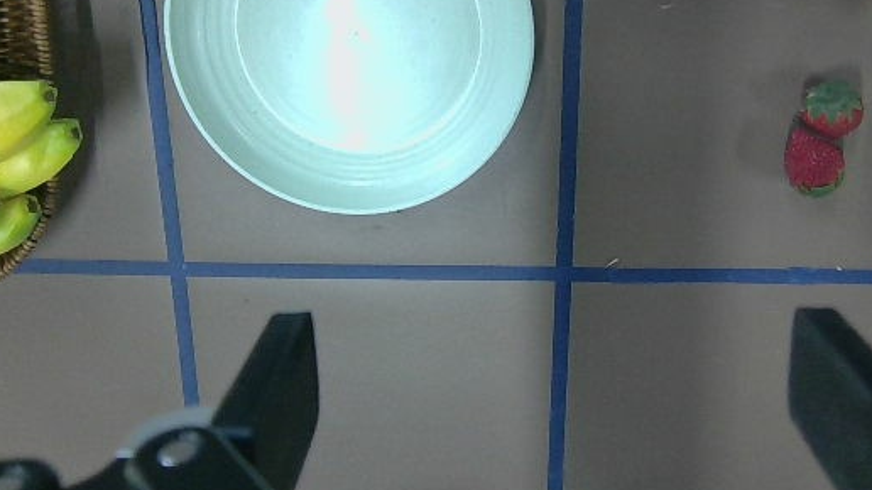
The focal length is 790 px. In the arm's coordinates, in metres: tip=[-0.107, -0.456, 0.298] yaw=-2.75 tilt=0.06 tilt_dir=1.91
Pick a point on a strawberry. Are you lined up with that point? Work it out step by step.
Strawberry: pixel (832, 110)
Where the gripper would land: (529, 71)
Offset right in the image ≈ 0.164 m
Offset up in the image ≈ -0.022 m
Image right, in the arm's axes = (cos(yaw), sin(yaw)) = (cos(-2.75), sin(-2.75)) = (-0.924, -0.382)
Image up, in the arm's axes = (-sin(yaw), cos(yaw)) = (0.382, -0.924)
Move = offset right × image right + offset up × image up = 0.164 × (-0.924, -0.382) + (-0.022) × (0.382, -0.924) = (-0.160, -0.042) m
Target = tip + move = (-0.107, -0.456) + (-0.160, -0.042) = (-0.267, -0.498) m
Length of the move = √((-0.160)² + (-0.042)²) = 0.165 m
Lined up (within 0.02 m)? 0.165 ≥ 0.02, so no
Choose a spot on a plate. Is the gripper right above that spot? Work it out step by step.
Plate: pixel (348, 22)
Where the gripper would land: (529, 71)
Offset right in the image ≈ -0.099 m
Offset up in the image ≈ 0.027 m
Image right, in the arm's axes = (cos(yaw), sin(yaw)) = (cos(-2.75), sin(-2.75)) = (-0.924, -0.382)
Image up, in the arm's axes = (-sin(yaw), cos(yaw)) = (0.382, -0.924)
Move = offset right × image right + offset up × image up = -0.099 × (-0.924, -0.382) + 0.027 × (0.382, -0.924) = (0.102, 0.013) m
Target = tip + move = (-0.107, -0.456) + (0.102, 0.013) = (-0.005, -0.443) m
Length of the move = √(0.102² + 0.013²) = 0.103 m
Lined up (within 0.02 m)? 0.103 ≥ 0.02, so no
